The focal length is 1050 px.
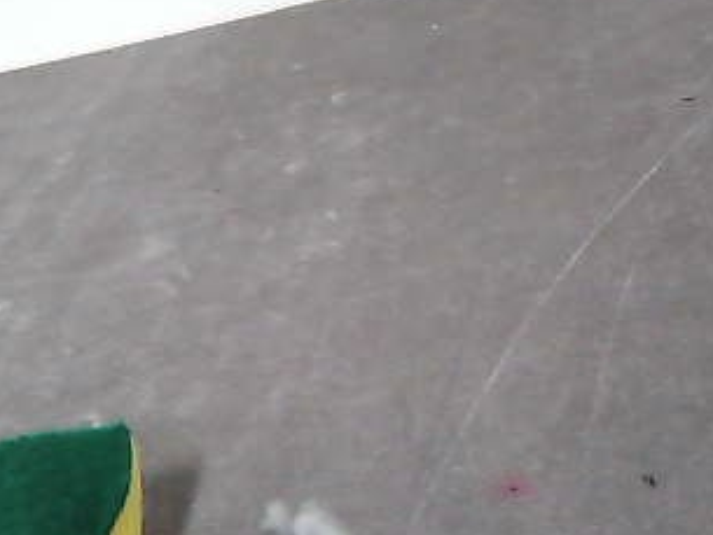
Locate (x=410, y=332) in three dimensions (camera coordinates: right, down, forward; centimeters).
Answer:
(2.0, 2.4, 38.4)

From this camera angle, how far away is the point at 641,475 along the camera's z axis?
0.981 ft

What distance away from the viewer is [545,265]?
40.2cm

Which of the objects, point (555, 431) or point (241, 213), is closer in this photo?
point (555, 431)

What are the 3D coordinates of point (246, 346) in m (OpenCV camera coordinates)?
(-0.042, 0.030, 0.401)

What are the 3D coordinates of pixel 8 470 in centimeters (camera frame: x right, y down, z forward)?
(-10.2, 5.9, 30.0)

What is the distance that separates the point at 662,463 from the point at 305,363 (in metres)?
0.14

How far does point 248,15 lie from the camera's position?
77.0cm

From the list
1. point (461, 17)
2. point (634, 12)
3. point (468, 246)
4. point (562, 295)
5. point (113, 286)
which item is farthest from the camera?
point (461, 17)

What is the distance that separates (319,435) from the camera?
346mm

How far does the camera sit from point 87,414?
0.39 m

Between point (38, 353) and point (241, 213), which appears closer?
point (38, 353)

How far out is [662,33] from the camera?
56.7 centimetres

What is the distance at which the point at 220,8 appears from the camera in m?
0.77

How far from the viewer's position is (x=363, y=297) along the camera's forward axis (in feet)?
1.35

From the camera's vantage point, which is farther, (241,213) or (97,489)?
(241,213)

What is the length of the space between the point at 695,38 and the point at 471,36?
0.435ft

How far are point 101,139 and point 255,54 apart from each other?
0.417 ft

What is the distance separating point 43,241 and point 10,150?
0.489 ft

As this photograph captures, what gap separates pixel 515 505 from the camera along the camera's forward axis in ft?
0.98

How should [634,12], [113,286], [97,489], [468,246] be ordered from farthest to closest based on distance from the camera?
[634,12] → [113,286] → [468,246] → [97,489]

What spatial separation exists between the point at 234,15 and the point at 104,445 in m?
0.51

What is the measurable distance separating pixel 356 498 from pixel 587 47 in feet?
1.12
